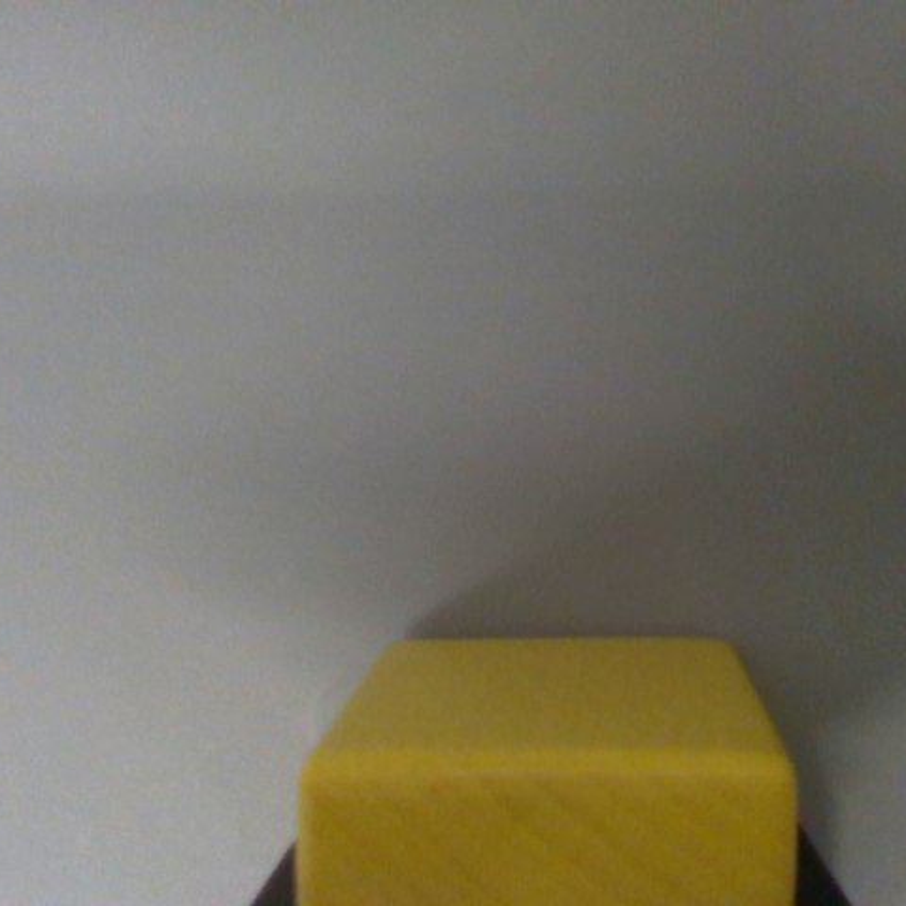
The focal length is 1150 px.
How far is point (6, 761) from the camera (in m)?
0.146
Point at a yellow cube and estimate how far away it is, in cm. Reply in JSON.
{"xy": [548, 774], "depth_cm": 9.7}
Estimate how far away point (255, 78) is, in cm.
13.6
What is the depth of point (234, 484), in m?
0.141
